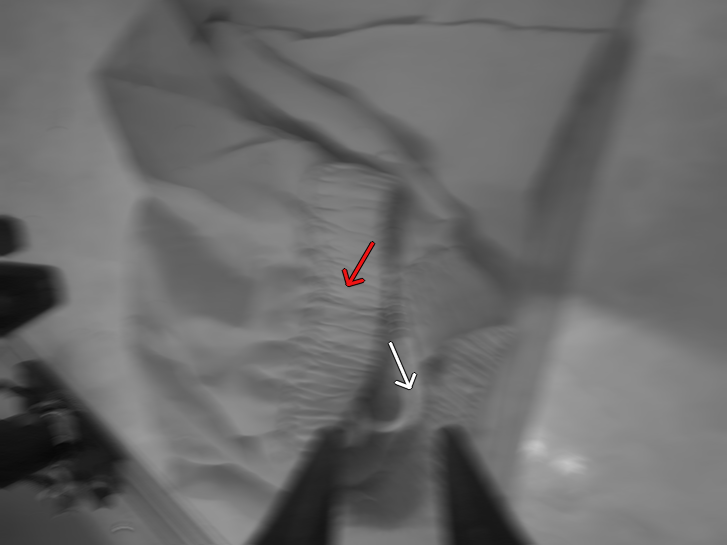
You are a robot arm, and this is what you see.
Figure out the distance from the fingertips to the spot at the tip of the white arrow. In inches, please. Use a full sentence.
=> From the fingertips, the distance to the spot at the tip of the white arrow comes to 2.0 inches.
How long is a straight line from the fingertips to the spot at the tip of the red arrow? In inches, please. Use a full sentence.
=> Distance from the claw tips to the spot at the tip of the red arrow is estimated at 2.7 inches.
